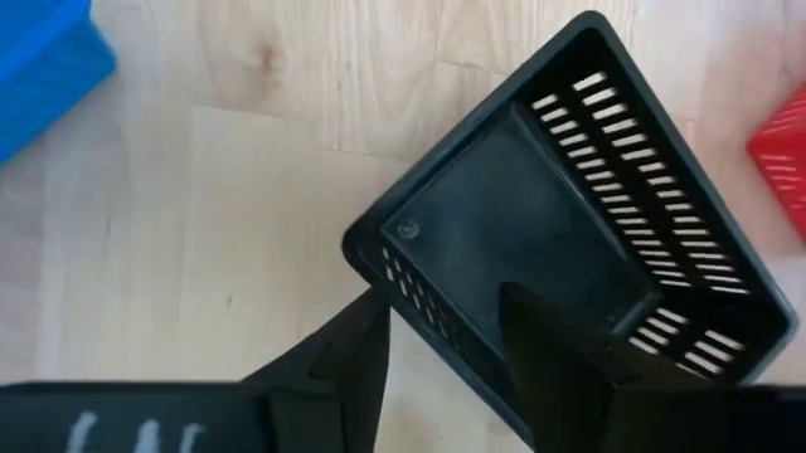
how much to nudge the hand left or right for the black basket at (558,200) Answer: Should be 2.4 inches to the right.
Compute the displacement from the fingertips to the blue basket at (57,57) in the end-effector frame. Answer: The fingertips need to go 3.9 inches to the left, 2.4 inches up and 0.6 inches forward.
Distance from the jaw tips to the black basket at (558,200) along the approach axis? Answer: 3.4 inches ahead.
